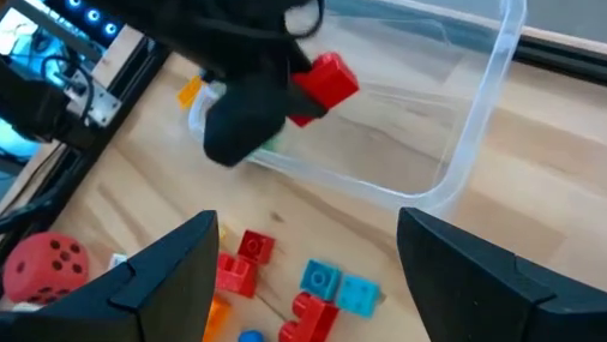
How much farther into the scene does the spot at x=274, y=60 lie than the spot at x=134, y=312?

219 millimeters.

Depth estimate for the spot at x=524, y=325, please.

63 millimeters.

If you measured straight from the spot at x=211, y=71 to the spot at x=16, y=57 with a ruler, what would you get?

2948 millimeters.

